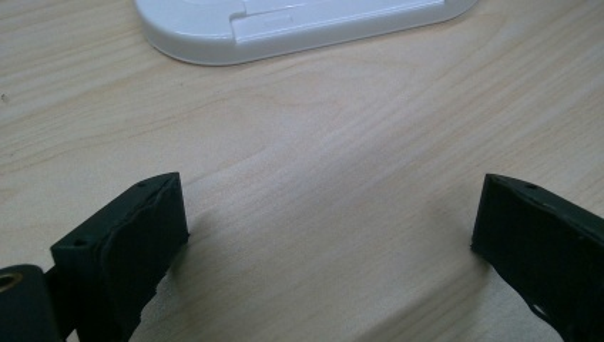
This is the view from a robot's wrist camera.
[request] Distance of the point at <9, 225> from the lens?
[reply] 4.0 inches
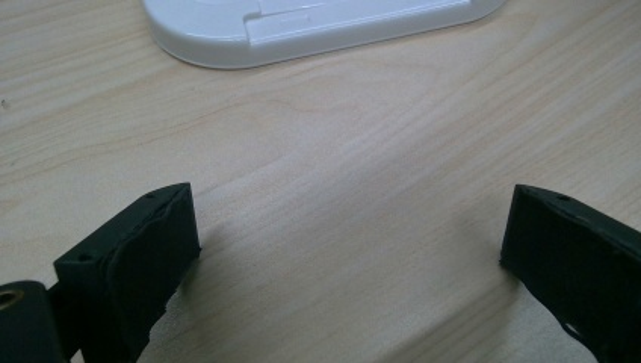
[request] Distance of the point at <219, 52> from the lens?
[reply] 4.9 inches
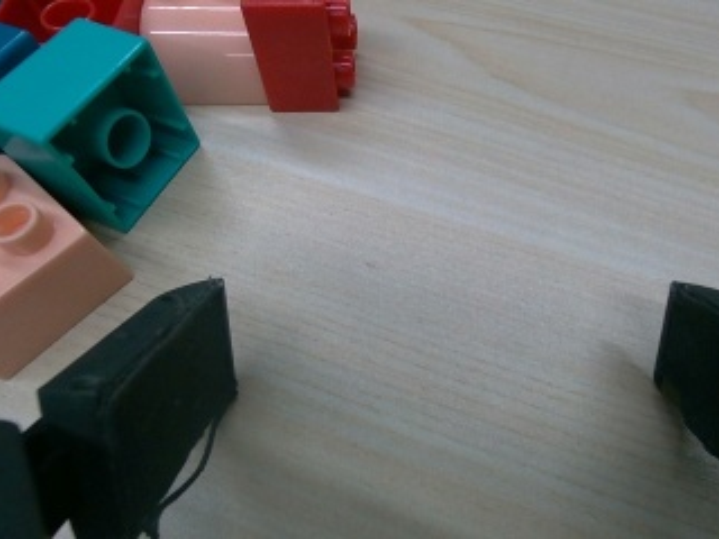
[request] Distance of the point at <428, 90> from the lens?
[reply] 5.5 inches
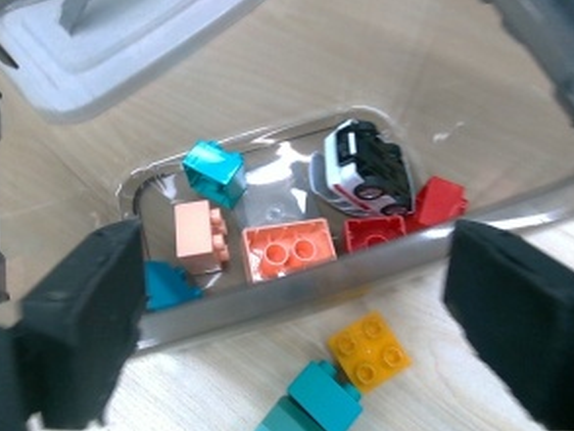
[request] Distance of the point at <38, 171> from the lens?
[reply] 7.8 inches
